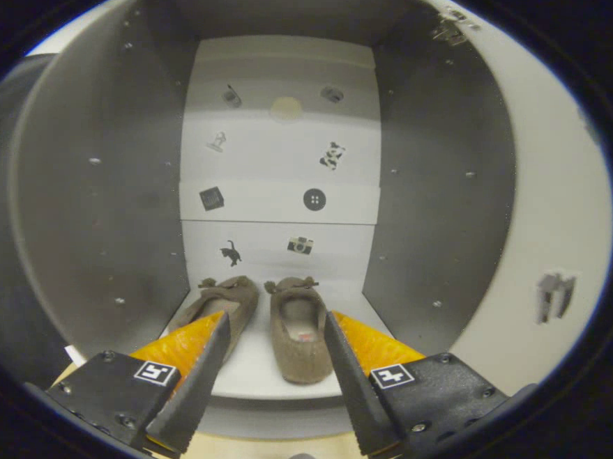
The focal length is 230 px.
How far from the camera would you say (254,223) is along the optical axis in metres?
0.370

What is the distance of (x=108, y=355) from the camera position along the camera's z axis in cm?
5.5

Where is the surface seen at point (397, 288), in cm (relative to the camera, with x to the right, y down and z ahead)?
(13.8, 9.8, 31.3)

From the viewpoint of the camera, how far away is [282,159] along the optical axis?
353 millimetres

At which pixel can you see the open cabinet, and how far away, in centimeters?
(103,183), 14.7 centimeters

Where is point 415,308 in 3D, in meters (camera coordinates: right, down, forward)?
(0.148, 0.118, 0.263)

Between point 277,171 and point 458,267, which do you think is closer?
point 458,267

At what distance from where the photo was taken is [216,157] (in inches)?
13.23

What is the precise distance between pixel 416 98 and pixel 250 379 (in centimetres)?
46.7

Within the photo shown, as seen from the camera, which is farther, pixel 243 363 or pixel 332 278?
pixel 332 278

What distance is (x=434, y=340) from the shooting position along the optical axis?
0.208 m

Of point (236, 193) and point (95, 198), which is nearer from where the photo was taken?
point (95, 198)

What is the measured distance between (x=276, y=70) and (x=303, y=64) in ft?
0.178

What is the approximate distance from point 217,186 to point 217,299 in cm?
20.5

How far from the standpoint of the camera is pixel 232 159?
1.119 feet

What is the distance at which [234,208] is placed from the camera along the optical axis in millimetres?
359

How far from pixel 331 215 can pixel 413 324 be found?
235 mm

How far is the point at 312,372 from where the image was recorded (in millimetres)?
204
